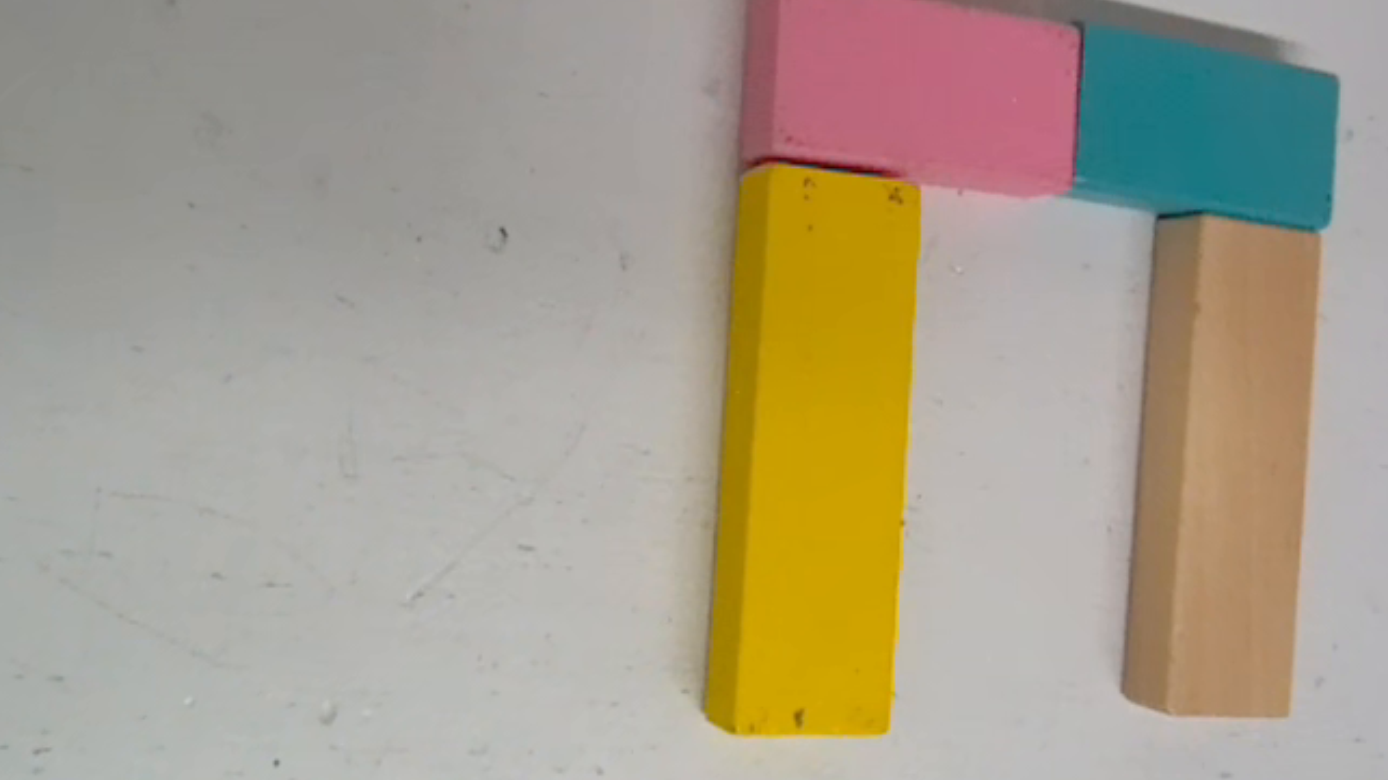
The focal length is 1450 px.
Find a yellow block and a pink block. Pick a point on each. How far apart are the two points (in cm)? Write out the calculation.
Yellow block: pixel (822, 258), depth ~ 24.3 cm
Pink block: pixel (896, 87), depth ~ 24.6 cm
Gap across the image ~ 3.0 cm
Depth gap = 24.6 - 24.3 = 0.3 cm
Distance = sqrt(gap across the image**2 + depth gap**2) = sqrt(3.0**2 + 0.3**2) = 3.0 cm
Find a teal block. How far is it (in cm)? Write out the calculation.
Location: (1198, 124)
Edges: (1198, 212), (1214, 49)
Size in pixels = sqrt((1214 - 1198)**2 + (212 - 49)**2) = 164 px
Actual size ~ 2.9 cm
Depth = focal length * actual size / size in pixels = 1450 * 2.9 / 164 = 25.6 cm
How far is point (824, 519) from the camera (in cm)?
24.4
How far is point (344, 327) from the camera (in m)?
0.230
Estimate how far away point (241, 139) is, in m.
0.225
